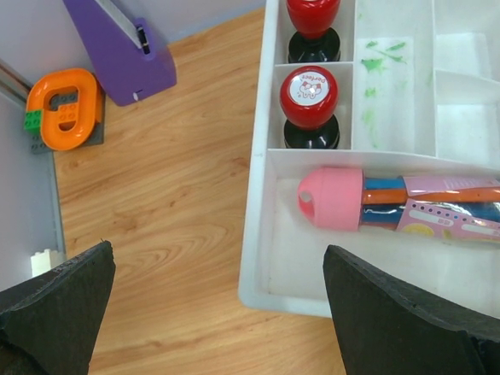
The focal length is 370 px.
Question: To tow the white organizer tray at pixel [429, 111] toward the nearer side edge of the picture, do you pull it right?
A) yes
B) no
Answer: A)

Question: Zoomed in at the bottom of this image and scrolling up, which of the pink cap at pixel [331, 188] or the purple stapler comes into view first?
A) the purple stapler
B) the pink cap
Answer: B)

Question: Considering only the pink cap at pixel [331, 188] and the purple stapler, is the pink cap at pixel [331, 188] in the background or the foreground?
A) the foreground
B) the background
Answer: A)

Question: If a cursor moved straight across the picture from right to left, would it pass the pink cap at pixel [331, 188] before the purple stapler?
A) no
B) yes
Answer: B)

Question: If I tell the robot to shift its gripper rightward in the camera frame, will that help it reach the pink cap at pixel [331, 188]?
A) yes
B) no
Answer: A)

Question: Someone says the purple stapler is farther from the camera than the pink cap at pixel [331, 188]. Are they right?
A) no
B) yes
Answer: B)

